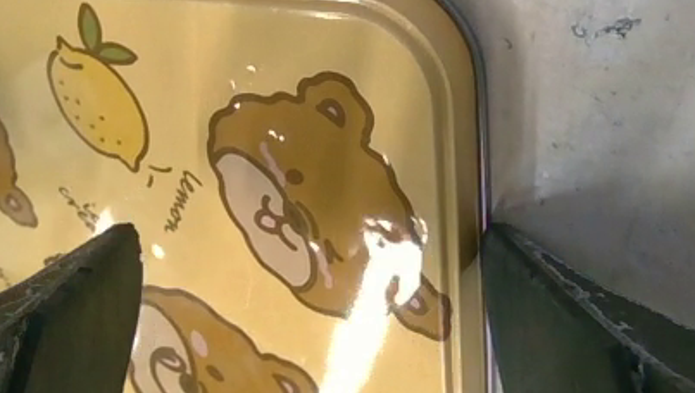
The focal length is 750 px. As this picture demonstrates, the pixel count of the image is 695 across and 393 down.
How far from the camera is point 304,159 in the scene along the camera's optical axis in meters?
0.15

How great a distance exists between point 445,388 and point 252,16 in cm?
8.7

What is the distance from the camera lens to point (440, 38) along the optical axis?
0.12m

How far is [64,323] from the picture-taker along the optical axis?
0.338 ft

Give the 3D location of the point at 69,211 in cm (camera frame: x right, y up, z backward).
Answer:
(-7.6, -0.4, -20.3)

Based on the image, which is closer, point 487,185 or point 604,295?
point 604,295

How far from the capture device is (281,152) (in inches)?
5.89

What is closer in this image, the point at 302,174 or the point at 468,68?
the point at 468,68

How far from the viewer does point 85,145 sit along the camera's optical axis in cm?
18.2

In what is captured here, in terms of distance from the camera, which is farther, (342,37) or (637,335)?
(342,37)

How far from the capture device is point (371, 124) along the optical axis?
134mm

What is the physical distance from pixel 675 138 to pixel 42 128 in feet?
0.49

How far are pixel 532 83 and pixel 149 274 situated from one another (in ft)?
0.39

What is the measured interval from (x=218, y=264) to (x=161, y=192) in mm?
22

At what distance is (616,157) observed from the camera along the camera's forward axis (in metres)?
0.12

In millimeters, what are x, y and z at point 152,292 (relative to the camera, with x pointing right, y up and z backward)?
(-53, -26, -205)

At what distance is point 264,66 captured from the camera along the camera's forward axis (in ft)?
0.46

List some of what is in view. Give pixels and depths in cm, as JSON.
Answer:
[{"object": "yellow lid", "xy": [292, 62], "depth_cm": 13.5}]
